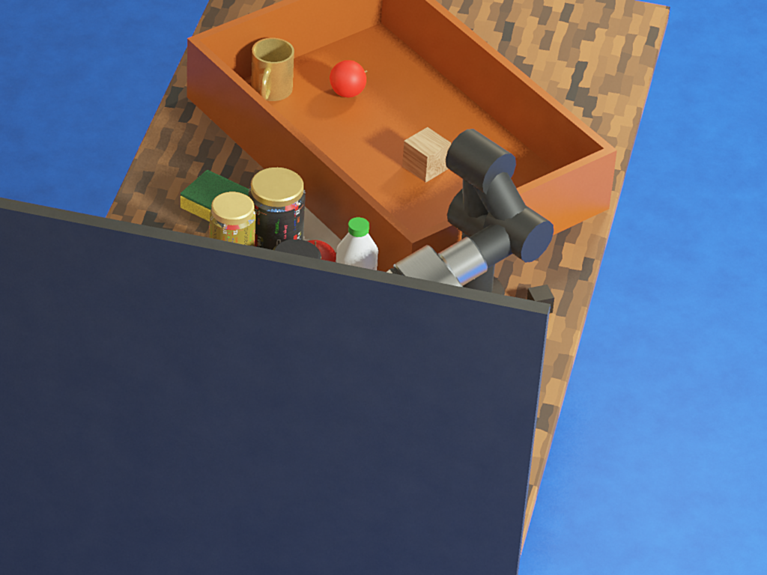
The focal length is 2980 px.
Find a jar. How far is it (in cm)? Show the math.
Pixel: (277, 207)
Edge pixels: (273, 168), (282, 241)
Apparent size = sqrt((282 - 273)**2 + (241 - 168)**2) = 74 px
Physical size ~ 11.2 cm
Distance from the camera = focal length * physical size / apparent size = 2980 * 11.2 / 74 = 451.0 cm
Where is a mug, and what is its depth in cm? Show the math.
Pixel: (273, 69)
Edge pixels: (271, 100), (273, 38)
Apparent size = sqrt((273 - 271)**2 + (100 - 38)**2) = 62 px
Physical size ~ 10.3 cm
Distance from the camera = focal length * physical size / apparent size = 2980 * 10.3 / 62 = 495.1 cm
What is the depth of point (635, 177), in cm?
575.5
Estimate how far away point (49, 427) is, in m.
4.06
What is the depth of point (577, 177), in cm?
460.3
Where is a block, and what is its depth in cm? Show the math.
Pixel: (425, 154)
Edge pixels: (405, 140), (447, 169)
Apparent size = sqrt((447 - 405)**2 + (169 - 140)**2) = 51 px
Physical size ~ 8.5 cm
Distance from the camera = focal length * physical size / apparent size = 2980 * 8.5 / 51 = 496.7 cm
